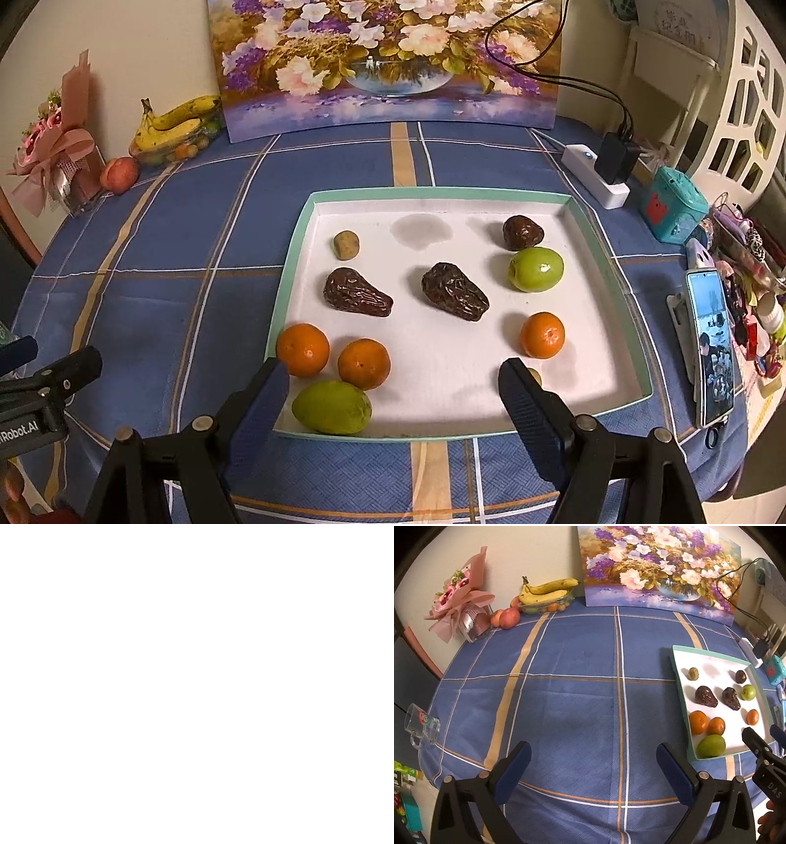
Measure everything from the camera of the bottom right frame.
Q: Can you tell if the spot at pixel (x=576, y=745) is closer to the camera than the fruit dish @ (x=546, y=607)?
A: yes
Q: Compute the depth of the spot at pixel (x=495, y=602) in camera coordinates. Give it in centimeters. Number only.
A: 43.3
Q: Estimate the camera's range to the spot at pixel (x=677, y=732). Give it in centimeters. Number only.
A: 21.3
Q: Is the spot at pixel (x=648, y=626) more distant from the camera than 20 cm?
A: yes
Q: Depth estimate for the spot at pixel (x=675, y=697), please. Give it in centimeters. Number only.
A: 24.4
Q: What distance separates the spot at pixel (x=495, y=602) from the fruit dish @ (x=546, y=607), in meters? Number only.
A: 0.273
